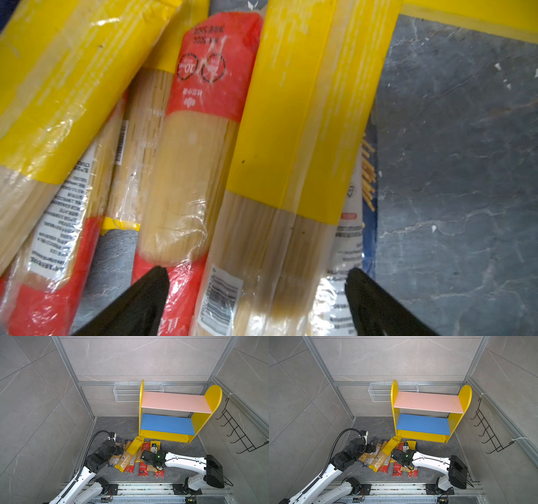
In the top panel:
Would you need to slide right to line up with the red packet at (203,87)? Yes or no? no
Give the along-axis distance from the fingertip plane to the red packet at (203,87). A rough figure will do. Around 9 cm to go.
